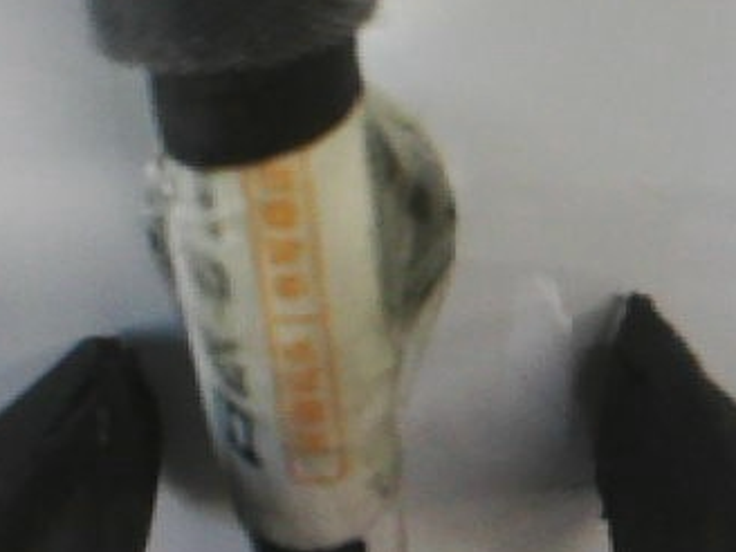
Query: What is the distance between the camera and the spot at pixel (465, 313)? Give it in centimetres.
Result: 12.1 centimetres
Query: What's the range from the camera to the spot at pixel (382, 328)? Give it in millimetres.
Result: 97 millimetres
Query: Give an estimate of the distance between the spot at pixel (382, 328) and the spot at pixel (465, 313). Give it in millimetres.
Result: 26 millimetres
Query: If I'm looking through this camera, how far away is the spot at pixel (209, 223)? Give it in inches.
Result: 3.4 inches
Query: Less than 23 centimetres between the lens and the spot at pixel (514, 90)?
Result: Yes
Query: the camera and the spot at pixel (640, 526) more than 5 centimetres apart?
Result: Yes
